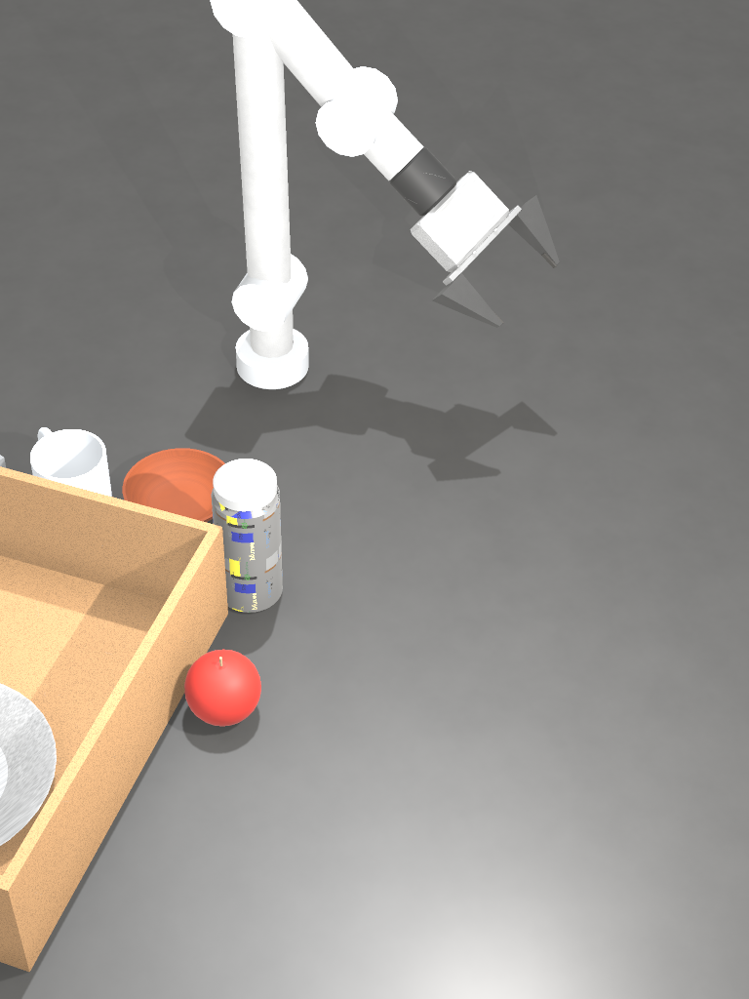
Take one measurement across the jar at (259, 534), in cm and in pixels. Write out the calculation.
Actual size ≈ 5.4 cm
Edge pixels: (224, 536), (280, 534)
Apparent size = sqrt((280 - 224)^2 + (536 - 534)^2) = 56 px
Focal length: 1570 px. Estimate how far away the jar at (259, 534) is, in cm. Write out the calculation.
Depth = focal length * actual size / apparent size = 1570 * 5.4 / 56 = 151.4 cm
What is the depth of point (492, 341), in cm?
181.3
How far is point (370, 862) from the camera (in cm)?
131.6
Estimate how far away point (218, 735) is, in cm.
140.6
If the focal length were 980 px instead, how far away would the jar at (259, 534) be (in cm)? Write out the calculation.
Depth = focal length * actual size / apparent size = 980 * 5.4 / 56 = 94.5 cm
